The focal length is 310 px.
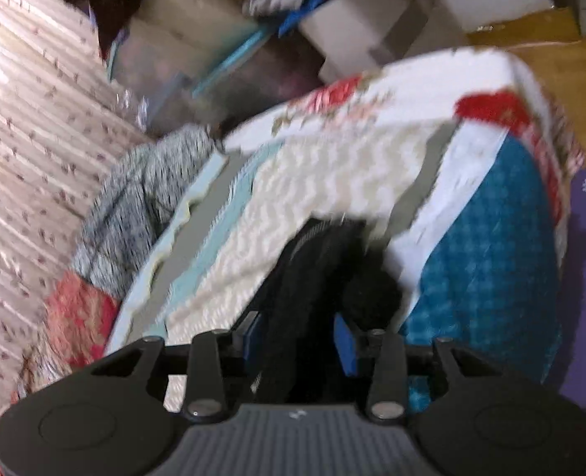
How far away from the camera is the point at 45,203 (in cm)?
106.0

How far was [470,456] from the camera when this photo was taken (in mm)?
37

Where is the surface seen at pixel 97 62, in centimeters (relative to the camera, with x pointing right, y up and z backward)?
(-94.9, 85.4, -109.1)

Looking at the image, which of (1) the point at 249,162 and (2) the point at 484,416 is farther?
(1) the point at 249,162

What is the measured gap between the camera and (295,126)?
0.466m

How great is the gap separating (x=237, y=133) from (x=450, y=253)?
64.6 cm

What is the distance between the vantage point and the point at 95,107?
114.2cm

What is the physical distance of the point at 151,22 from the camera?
52.9 centimetres

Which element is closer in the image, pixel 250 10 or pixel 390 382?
pixel 390 382

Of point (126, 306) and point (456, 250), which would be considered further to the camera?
point (126, 306)

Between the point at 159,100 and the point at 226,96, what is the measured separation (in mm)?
469

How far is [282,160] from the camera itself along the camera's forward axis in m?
0.396

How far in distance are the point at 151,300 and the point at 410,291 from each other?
528mm

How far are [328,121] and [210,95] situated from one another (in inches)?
20.37

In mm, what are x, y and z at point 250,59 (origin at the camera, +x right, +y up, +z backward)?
(-89, 374, -563)

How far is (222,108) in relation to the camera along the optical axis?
0.802 metres

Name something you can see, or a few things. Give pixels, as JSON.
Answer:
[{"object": "pants", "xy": [328, 265]}]

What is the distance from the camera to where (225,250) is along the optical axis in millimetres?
397
